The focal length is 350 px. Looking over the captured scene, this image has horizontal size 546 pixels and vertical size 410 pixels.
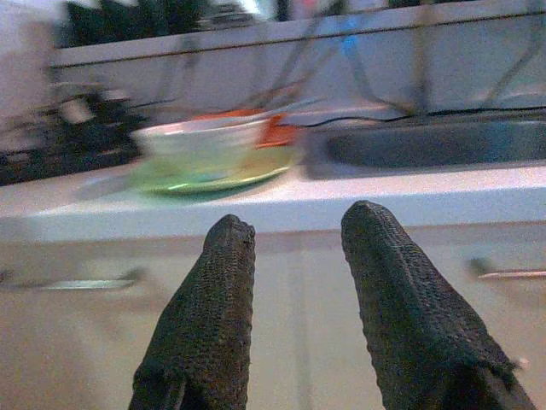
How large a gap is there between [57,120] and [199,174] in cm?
55.3

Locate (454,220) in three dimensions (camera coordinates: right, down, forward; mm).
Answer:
(171, 14, 330)

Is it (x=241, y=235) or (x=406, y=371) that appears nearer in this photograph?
(x=406, y=371)

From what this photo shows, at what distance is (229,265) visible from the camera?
0.077m

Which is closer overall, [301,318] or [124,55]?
[301,318]

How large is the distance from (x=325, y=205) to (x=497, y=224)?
0.539 feet

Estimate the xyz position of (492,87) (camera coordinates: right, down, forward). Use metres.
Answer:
(0.495, -0.272, 0.785)

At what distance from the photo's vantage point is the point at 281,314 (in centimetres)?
40.9

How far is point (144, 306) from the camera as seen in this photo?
423mm

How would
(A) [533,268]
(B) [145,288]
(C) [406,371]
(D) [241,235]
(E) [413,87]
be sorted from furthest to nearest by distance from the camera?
(E) [413,87] > (B) [145,288] > (A) [533,268] > (D) [241,235] > (C) [406,371]

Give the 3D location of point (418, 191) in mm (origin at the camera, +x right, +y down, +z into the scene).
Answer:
(139, -14, 338)

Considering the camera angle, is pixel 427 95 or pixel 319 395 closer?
pixel 319 395

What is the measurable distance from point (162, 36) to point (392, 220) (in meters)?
0.864

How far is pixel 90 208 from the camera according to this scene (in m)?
0.387

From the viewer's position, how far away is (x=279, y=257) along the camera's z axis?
1.233ft

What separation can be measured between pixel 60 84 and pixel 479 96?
1.025 metres

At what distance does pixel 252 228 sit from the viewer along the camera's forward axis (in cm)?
10.3

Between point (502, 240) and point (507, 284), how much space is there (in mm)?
60

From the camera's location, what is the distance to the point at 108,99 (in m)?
0.782

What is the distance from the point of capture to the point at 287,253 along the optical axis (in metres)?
0.373

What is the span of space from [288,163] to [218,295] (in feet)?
1.325

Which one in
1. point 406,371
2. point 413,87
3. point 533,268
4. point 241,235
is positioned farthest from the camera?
point 413,87

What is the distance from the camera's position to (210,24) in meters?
0.741
